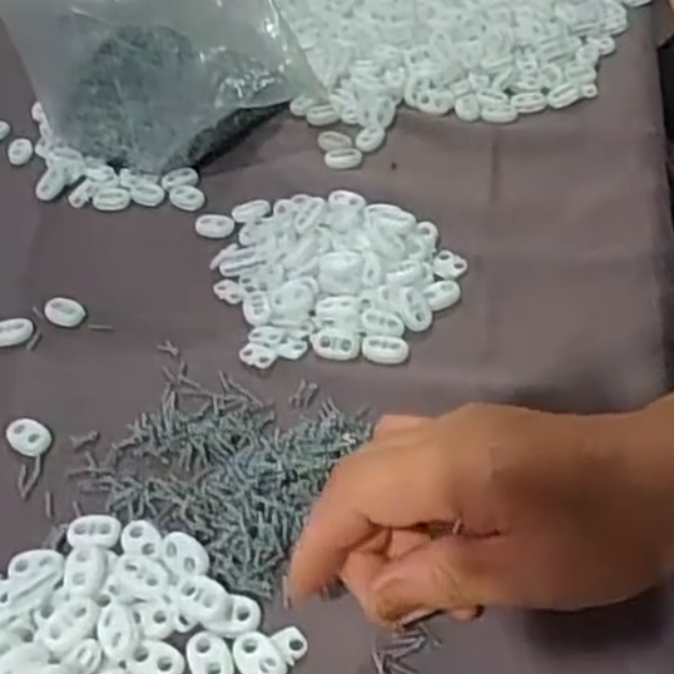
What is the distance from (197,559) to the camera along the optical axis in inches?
13.61

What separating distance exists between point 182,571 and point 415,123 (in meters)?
0.321

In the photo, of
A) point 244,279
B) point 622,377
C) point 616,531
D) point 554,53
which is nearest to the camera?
point 616,531

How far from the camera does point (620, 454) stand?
283mm

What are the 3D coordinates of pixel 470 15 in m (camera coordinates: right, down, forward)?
(0.090, -0.218, 0.600)

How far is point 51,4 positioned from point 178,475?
0.819 ft

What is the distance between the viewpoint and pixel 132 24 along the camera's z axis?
451 millimetres

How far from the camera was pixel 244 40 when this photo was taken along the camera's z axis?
467 millimetres

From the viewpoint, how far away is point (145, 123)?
51.6cm

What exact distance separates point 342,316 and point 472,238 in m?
0.090

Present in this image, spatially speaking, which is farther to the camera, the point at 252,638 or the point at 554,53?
the point at 554,53

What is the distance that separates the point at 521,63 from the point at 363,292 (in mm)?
229

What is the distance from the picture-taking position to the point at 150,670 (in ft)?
1.060

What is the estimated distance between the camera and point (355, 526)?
0.941ft

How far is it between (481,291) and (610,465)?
0.598ft

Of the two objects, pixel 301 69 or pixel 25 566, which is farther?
pixel 301 69

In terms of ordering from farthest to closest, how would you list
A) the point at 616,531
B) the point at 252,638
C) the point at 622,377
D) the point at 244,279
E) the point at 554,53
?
the point at 554,53 > the point at 244,279 > the point at 622,377 > the point at 252,638 > the point at 616,531

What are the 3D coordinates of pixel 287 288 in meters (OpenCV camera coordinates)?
(-0.025, -0.024, 0.441)

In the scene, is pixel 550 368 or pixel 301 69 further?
pixel 301 69

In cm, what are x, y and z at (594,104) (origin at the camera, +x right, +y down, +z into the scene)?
(15.9, -14.3, 55.0)

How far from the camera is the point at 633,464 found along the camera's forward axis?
0.920 feet

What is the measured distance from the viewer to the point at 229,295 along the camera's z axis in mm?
459

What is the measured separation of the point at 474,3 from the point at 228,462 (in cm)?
39.3
